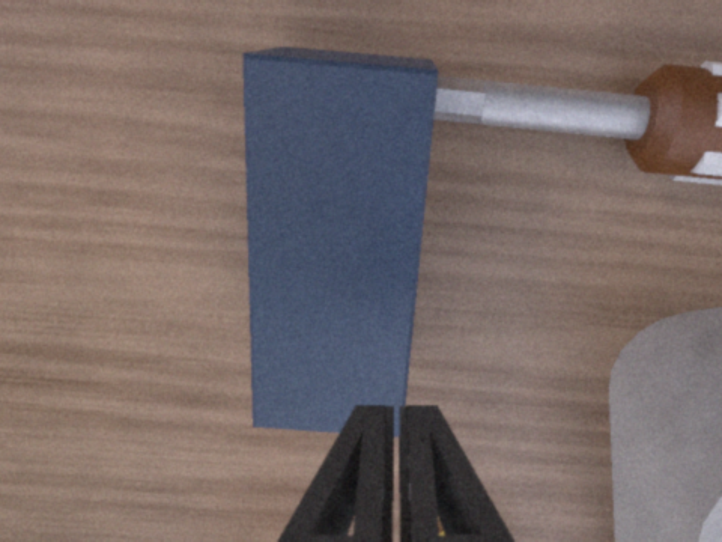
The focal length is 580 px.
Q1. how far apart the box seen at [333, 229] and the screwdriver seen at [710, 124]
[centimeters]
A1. 7.3 cm

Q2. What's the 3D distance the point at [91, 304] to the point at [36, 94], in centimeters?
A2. 5.2 cm

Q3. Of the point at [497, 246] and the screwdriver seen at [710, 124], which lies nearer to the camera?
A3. the screwdriver seen at [710, 124]

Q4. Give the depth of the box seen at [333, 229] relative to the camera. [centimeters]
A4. 10.5 cm

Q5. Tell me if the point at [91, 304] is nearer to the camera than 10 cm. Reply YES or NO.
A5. NO

